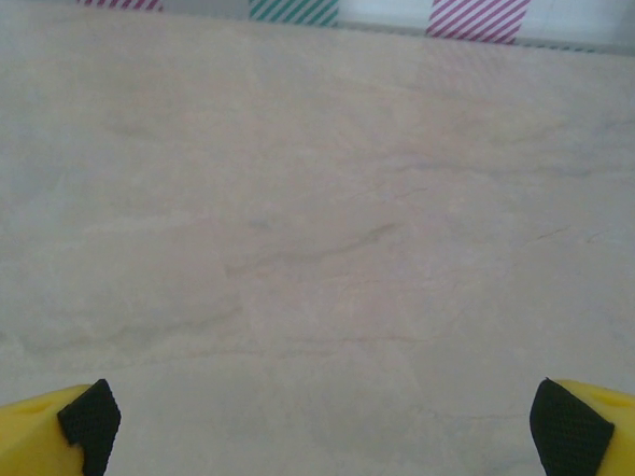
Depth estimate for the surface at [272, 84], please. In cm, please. Close to 32.5 centimetres.
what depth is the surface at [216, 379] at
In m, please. The camera is 0.173 metres from the surface at [216, 379].
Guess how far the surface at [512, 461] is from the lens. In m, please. Around 0.159 metres.
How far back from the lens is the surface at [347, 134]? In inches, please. The camera is 11.4 inches from the surface at [347, 134].
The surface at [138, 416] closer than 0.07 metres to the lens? No.
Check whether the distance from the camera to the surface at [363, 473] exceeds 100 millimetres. Yes.
